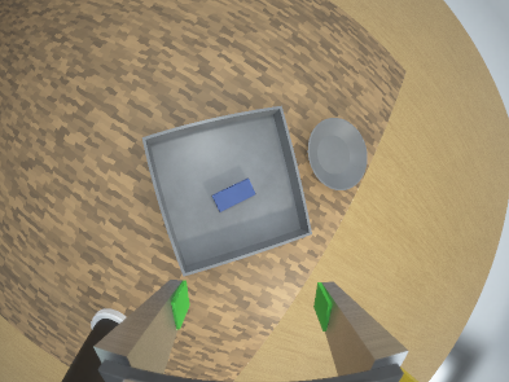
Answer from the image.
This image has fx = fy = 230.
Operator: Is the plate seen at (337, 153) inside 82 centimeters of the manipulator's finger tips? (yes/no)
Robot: Yes.
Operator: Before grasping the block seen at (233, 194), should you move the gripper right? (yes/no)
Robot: No.
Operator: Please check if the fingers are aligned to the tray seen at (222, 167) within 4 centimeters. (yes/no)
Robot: No.
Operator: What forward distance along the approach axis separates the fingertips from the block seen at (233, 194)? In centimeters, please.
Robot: 26.0 centimeters.
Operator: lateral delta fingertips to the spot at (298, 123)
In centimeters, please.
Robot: Right: 8.5 centimeters.
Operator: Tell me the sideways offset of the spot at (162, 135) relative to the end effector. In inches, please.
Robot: Left: 5.4 inches.
